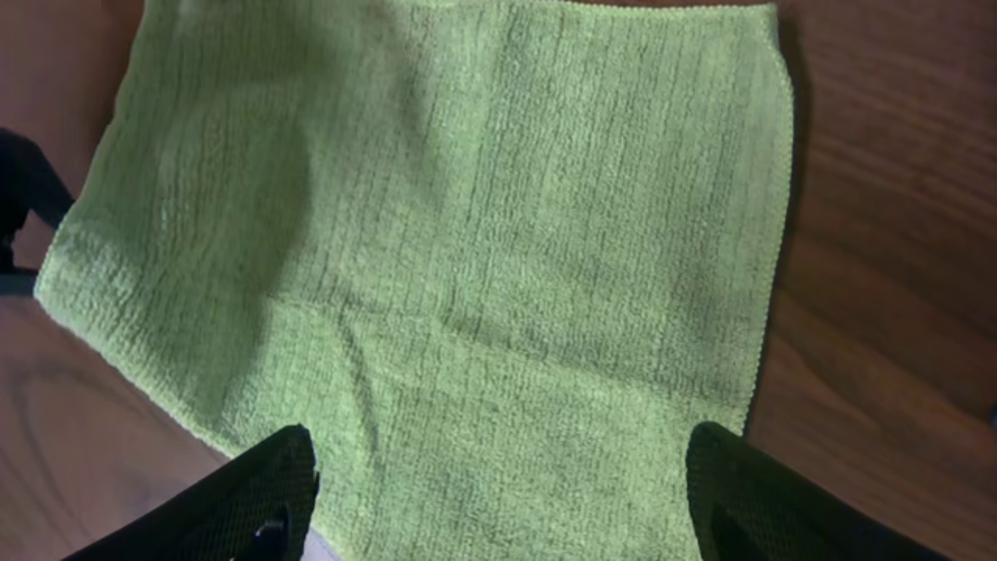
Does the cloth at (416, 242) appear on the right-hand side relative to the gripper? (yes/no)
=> no
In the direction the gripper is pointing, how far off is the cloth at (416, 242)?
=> approximately 5.6in
